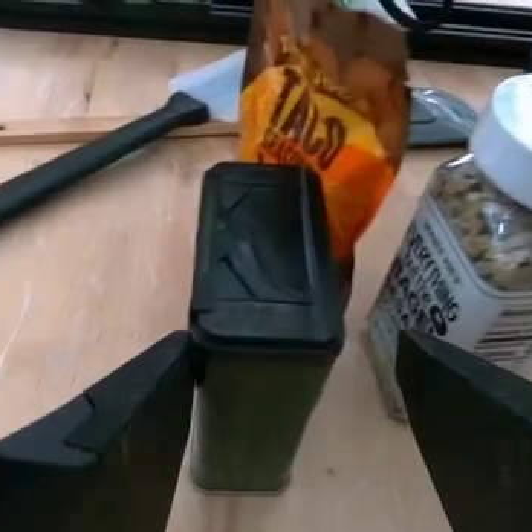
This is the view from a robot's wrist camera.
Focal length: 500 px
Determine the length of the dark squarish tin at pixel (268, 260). Around 9.5 cm, longest side.
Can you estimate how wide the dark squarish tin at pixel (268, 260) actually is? I'd estimate 3.0 cm.
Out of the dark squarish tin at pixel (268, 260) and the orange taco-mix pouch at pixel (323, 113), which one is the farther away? The orange taco-mix pouch is farther.
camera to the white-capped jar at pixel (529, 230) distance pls Around 11.1 cm.
